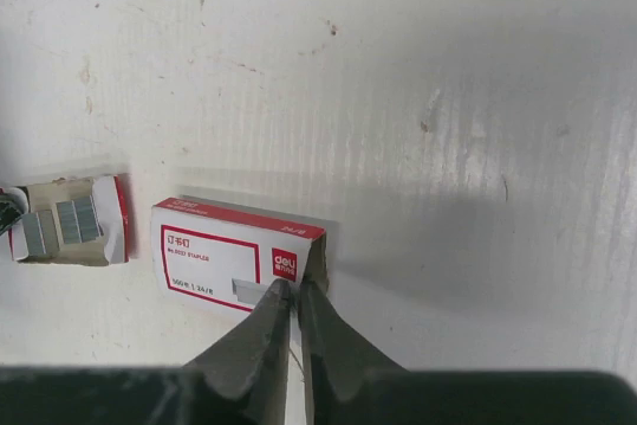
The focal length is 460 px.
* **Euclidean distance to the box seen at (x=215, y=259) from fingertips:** 0.03 m
